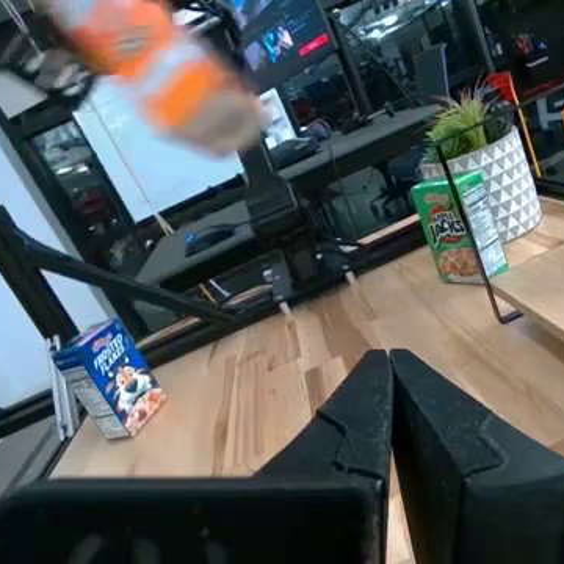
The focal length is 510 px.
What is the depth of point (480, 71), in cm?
231.7
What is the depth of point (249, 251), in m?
1.137
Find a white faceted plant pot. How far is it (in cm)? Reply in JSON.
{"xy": [500, 159], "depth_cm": 61.9}
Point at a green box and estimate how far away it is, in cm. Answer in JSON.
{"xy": [451, 248], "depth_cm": 58.8}
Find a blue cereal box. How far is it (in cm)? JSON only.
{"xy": [101, 361], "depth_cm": 57.0}
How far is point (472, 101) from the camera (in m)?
0.640
